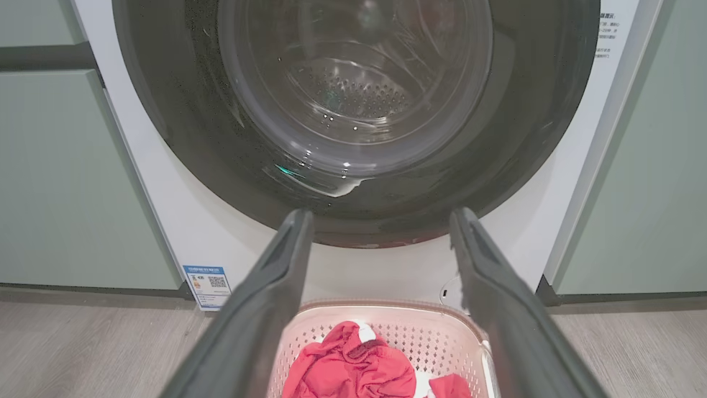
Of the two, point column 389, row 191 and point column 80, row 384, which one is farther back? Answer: point column 80, row 384
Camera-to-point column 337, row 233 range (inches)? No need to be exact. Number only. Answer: 19
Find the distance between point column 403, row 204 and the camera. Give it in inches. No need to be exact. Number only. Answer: 18
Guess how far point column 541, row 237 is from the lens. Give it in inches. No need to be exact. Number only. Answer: 20
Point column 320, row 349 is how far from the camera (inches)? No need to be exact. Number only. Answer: 21
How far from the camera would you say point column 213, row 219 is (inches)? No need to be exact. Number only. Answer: 21
